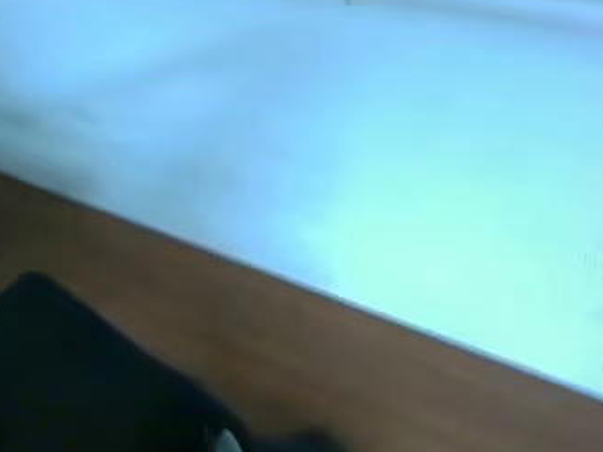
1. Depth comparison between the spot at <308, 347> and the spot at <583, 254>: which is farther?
The spot at <308, 347>
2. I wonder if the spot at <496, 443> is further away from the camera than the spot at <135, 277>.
No
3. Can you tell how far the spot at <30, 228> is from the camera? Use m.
0.749 metres
